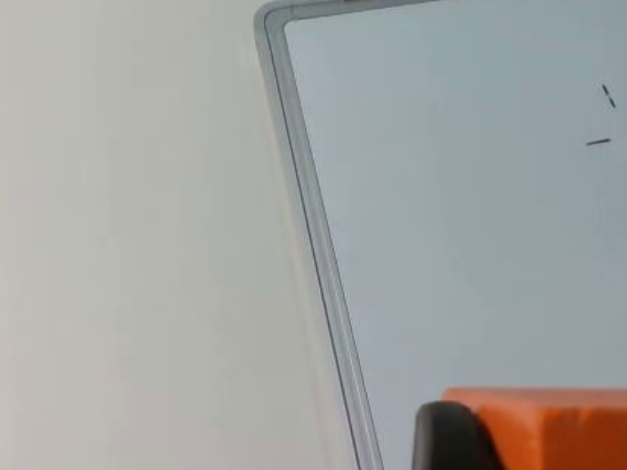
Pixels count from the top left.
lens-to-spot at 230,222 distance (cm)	47.5
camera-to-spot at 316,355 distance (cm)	43.2
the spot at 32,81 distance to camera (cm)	53.0
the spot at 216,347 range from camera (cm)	43.6
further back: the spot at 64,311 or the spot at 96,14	spot at 96,14
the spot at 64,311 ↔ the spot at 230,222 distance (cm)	9.1
